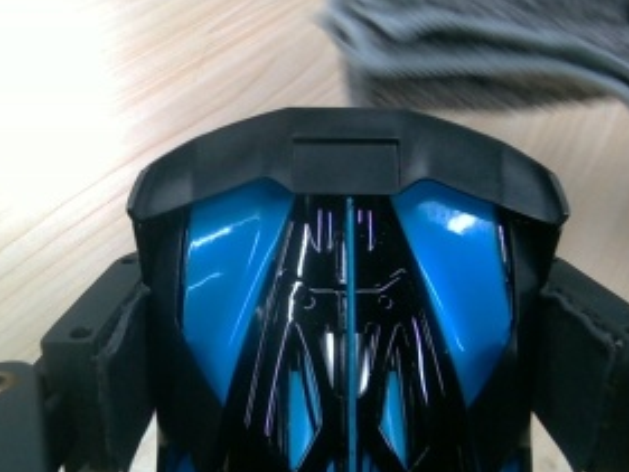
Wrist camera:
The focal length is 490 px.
In this picture, how far from the camera is the cloth at <529, 39>? Tell me briefly. Maybe 15.3 centimeters.
Say how far the cloth at <529, 39> is from the spot at pixel <484, 61>. Tell me briefly. About 1.5 centimeters apart.
What's the camera depth reading for the spot at pixel <484, 61>? Tell me briefly. It's about 15.4 centimeters away.
Find the depth of the spot at pixel <522, 327>. Tell me briefly. The camera is 7.5 centimeters from the spot at pixel <522, 327>.
how about the spot at pixel <59, 336>, is it farther than 10 centimeters from the camera
Answer yes or no. no
I want to know how far the spot at pixel <182, 48> is from the camera. Tell me briefly. Close to 29.7 centimeters.
how far is it the spot at pixel <457, 146> to the spot at pixel <522, 327>
Tell me briefly. About 2.9 centimeters apart.
For this image, determine the depth of the spot at pixel <457, 146>. Tell me briefly. The camera is 7.5 centimeters from the spot at pixel <457, 146>.
